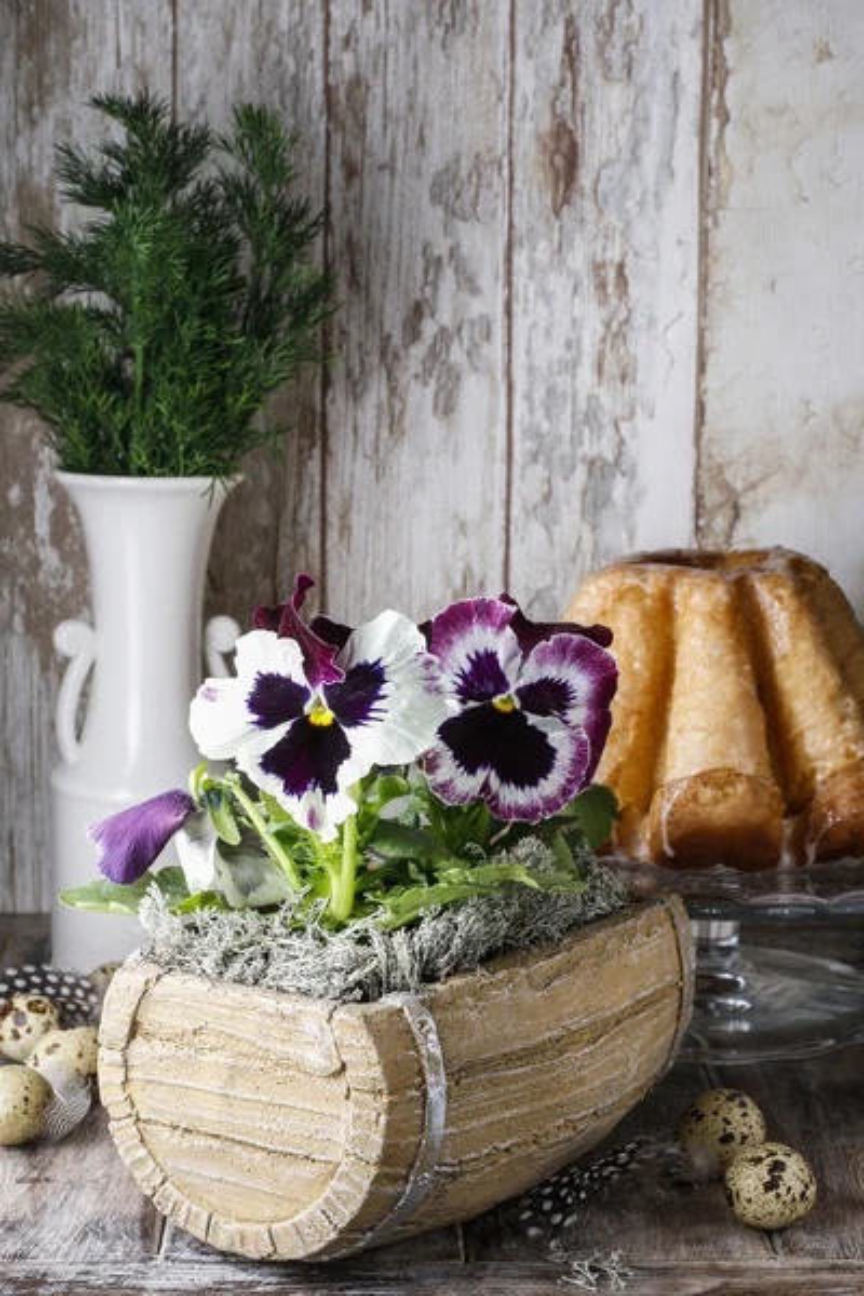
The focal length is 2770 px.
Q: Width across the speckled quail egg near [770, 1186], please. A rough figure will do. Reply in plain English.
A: It's about 30 millimetres across.
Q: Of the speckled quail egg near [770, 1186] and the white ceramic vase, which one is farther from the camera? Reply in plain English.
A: The white ceramic vase sits farther back.
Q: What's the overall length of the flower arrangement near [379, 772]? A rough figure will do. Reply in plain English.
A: Roughly 197 millimetres at its longest.
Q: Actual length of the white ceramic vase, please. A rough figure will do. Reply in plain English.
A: It's 217 millimetres long.
